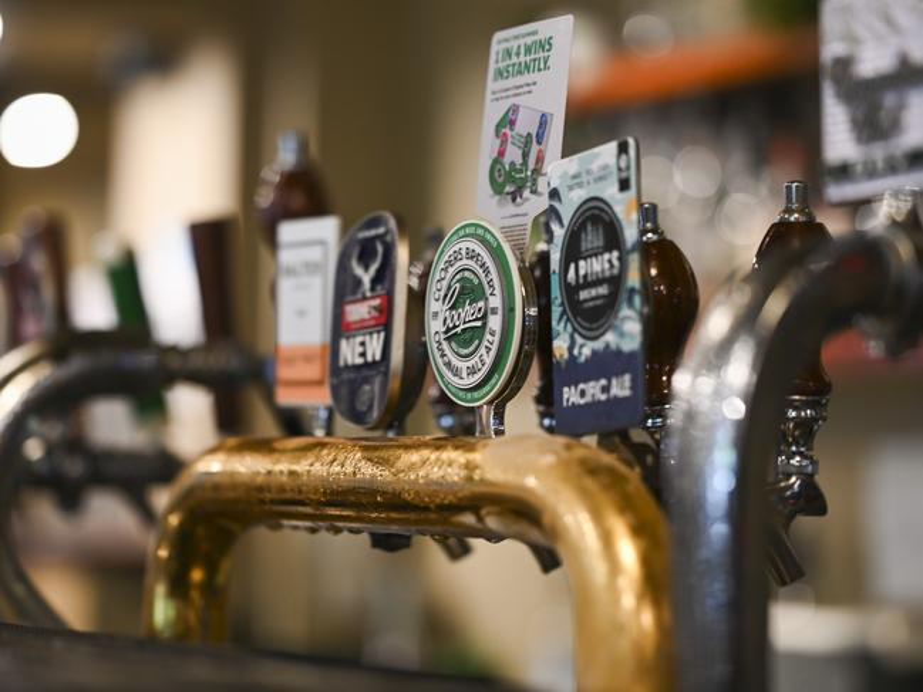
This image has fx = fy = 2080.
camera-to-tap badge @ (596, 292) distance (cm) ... 99
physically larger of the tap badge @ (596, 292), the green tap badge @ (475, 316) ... tap badge
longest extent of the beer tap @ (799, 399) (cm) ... 20
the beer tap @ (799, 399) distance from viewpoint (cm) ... 102
